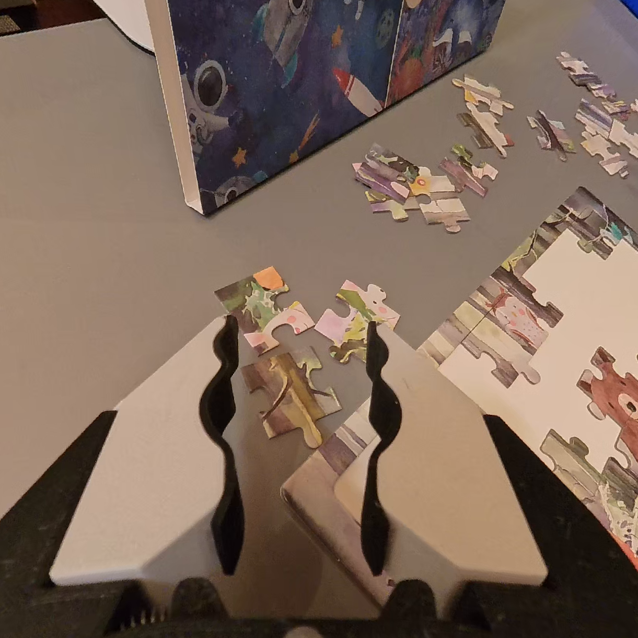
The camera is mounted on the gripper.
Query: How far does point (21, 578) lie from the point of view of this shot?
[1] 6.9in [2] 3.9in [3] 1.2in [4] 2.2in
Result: [4] 2.2in
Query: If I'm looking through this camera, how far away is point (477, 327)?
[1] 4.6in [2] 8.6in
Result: [2] 8.6in
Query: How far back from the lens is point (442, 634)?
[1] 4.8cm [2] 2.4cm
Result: [1] 4.8cm
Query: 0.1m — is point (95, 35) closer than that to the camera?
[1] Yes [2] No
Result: [2] No
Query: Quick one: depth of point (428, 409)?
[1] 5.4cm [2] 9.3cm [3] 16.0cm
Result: [2] 9.3cm
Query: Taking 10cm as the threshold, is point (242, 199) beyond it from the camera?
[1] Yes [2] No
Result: [1] Yes
